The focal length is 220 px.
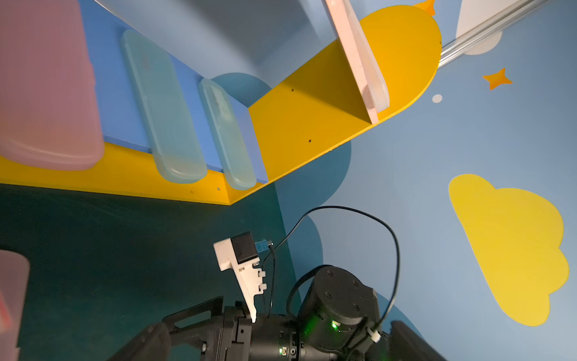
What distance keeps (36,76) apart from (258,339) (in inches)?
12.24

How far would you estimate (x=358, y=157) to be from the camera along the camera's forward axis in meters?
0.79

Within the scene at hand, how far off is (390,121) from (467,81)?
20.9 cm

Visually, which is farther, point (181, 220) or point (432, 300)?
point (432, 300)

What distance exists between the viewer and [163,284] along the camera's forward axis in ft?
1.21

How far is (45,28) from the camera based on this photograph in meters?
0.22

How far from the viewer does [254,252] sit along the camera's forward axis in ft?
0.80

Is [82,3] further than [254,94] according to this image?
No

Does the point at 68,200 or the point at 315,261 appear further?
the point at 315,261

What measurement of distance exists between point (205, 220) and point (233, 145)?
7.44 inches

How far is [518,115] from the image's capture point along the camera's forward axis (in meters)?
0.61

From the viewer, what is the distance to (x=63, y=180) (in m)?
0.30

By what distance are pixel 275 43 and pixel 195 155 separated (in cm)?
37.2

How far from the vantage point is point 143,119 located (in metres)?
0.29

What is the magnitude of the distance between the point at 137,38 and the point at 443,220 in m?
0.78

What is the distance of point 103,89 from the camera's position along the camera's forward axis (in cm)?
26.3

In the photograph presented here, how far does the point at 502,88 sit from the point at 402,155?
0.28 m

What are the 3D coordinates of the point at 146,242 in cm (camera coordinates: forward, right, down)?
(37.1, -25.0, 10.3)

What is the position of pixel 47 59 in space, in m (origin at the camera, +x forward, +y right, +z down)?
(0.207, -0.226, -0.106)

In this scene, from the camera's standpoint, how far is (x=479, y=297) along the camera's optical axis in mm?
559

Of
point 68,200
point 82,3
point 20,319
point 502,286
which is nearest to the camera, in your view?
point 20,319

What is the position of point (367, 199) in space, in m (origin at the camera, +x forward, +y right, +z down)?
(0.751, 0.260, 0.064)

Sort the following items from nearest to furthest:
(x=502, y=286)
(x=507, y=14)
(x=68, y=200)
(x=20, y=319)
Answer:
(x=20, y=319) < (x=68, y=200) < (x=502, y=286) < (x=507, y=14)
